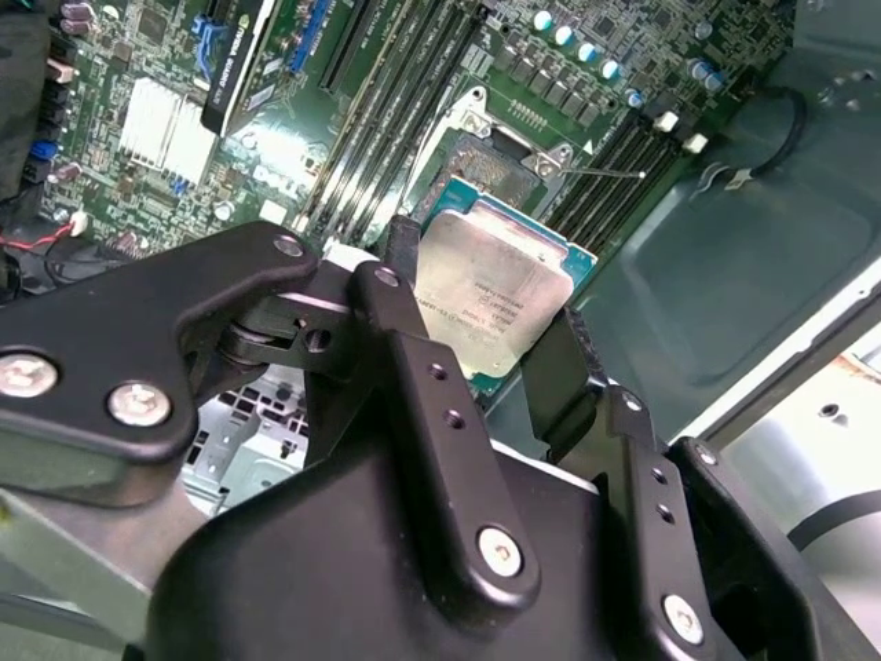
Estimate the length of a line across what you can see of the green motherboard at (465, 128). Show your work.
Real span ≈ 35.3 cm
Edge pixels: (66, 128), (722, 128)
Apparent span = 722 - 66 = 656 px
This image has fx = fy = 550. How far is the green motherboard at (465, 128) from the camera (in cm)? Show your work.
Depth = focal length * real span / apparent span = 550 * 35.3 / 656 = 29.6 cm
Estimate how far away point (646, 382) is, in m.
0.25
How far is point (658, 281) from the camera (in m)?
0.28
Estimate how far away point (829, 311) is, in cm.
17.3
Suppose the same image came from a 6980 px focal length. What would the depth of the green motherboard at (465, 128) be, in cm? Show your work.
Depth = focal length * real span / apparent span = 6980 * 35.3 / 656 = 375.6 cm
